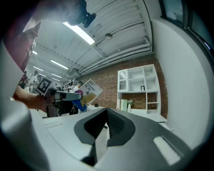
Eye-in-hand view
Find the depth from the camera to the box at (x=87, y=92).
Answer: It's roughly 23 cm from the lens.
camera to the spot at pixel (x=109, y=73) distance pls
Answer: Maybe 215 cm.
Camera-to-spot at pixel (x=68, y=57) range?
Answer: The depth is 229 cm.
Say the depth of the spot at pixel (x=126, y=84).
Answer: Somewhere near 125 cm.
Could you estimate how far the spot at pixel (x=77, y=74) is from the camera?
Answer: Its depth is about 376 cm.
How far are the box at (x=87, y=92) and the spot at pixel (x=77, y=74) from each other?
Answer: They're about 433 cm apart.
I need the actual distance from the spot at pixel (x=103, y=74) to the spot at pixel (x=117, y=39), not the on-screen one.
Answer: My estimate is 154 cm.
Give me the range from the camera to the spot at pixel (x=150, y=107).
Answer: It's about 99 cm away.
